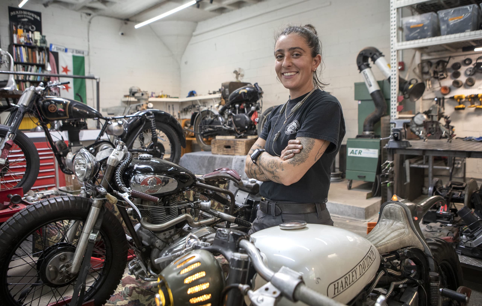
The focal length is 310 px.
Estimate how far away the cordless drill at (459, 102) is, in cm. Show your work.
Endpoints: (458, 94), (458, 110)
Real size ≈ 20.9 cm
Size in pixels = 110 − 94 = 16 px
Depth = focal length × real size ÷ size in pixels = 310 × 20.9 ÷ 16 = 404.9 cm
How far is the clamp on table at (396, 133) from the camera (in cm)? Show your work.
Endpoints: (398, 118), (398, 148)
Real size ≈ 25.6 cm
Size in pixels = 148 − 118 = 30 px
Depth = focal length × real size ÷ size in pixels = 310 × 25.6 ÷ 30 = 264.5 cm
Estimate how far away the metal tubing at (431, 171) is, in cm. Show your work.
Endpoints: (431, 155), (429, 186)
Real size ≈ 29.4 cm
Size in pixels = √((431 − 429)² + (186 − 155)²) = 31 px
Depth = focal length × real size ÷ size in pixels = 310 × 29.4 ÷ 31 = 294.0 cm
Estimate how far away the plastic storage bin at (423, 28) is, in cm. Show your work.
Endpoints: (402, 29), (438, 23)
Real size ≈ 37.8 cm
Size in pixels = √((438 − 402)² + (29 − 23)²) = 36 px
Depth = focal length × real size ÷ size in pixels = 310 × 37.8 ÷ 36 = 325.5 cm
